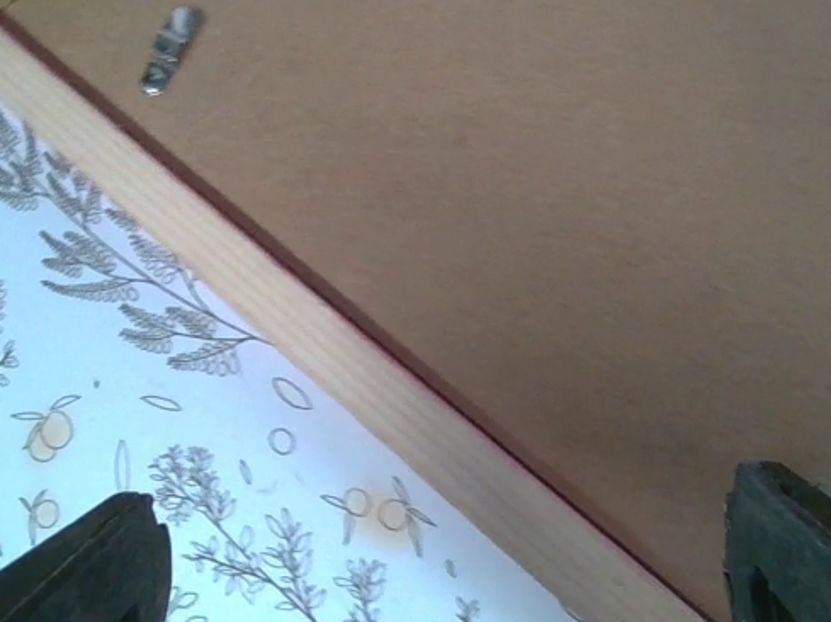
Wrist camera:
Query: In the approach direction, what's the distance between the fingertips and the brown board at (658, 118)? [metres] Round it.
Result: About 0.09 m.
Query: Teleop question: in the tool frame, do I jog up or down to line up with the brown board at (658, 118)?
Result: Up.
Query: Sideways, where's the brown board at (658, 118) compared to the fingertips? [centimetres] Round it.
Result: Right 5 cm.
